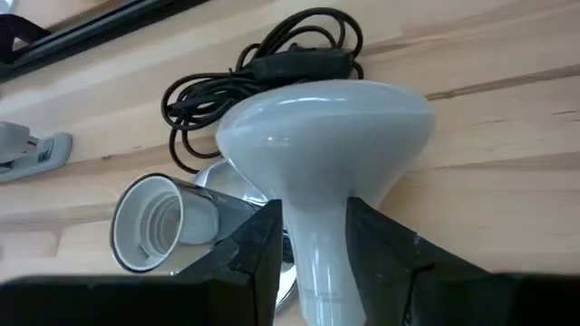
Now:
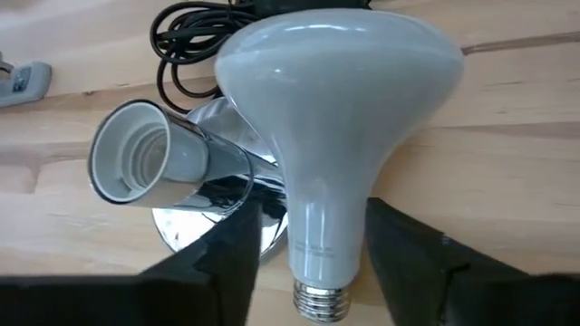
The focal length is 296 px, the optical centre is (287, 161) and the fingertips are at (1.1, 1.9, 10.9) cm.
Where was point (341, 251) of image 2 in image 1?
[346, 295]
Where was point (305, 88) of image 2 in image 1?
[297, 151]
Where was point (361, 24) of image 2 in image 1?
[342, 95]
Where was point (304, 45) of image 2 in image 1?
[293, 117]
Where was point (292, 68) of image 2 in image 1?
[283, 135]
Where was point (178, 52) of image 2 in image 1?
[186, 119]
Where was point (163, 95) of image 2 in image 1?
[175, 157]
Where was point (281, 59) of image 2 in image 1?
[273, 130]
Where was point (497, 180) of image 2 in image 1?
[495, 215]
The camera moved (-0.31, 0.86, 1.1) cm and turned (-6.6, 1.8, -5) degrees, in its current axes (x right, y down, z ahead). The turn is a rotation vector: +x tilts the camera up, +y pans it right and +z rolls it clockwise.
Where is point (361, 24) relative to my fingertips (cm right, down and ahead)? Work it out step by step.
Match in image 1: (342, 95)
Lens distortion: small
With the camera's turn undone = (342, 95) rotated by (6.6, -1.8, 5) degrees = (341, 63)
Parallax in y = 63 - 24 = 39 px
Pixels from centre = 63 - 161 = -98 px
Depth = (focal length * move down - pixels from centre * move ahead) / parallax = (296 * 0.86 - (-98) * 1.1) / 39 = (254.56 - (-107.8)) / 39 = 362.36 / 39 = 9.3 cm
Right of the camera = (x - centre x) * depth / focal length = (361 - 287) * 9.3 / 296 = 2.3 cm
Down from the camera = (y - centre y) * depth / focal length = (24 - 161) * 9.3 / 296 = -4.3 cm
From the fingertips = (right, down, depth) - fingertips = (2.3, -4.3, 9.3) - (1.1, 1.9, 10.9) = (1.2, -6.2, -1.6) cm
Would the fingertips close on that exact spot? no
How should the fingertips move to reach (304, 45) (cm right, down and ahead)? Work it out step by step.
Match in image 1: (293, 117)
Lens distortion: small
With the camera's turn undone = (293, 117) rotated by (6.6, -1.8, 5) degrees = (289, 82)
Parallax in y = 82 - 45 = 37 px
Pixels from centre = 82 - 161 = -79 px
Depth = (focal length * move down - pixels from centre * move ahead) / parallax = (296 * 0.86 - (-79) * 1.1) / 37 = (254.56 - (-86.9)) / 37 = 341.46 / 37 = 9.2 cm
Right of the camera = (x - centre x) * depth / focal length = (304 - 287) * 9.2 / 296 = 0.5 cm
Down from the camera = (y - centre y) * depth / focal length = (45 - 161) * 9.2 / 296 = -3.6 cm
From the fingertips = (right, down, depth) - fingertips = (0.5, -3.6, 9.2) - (1.1, 1.9, 10.9) = (-0.6, -5.5, -1.7) cm
Would the fingertips close on that exact spot? no
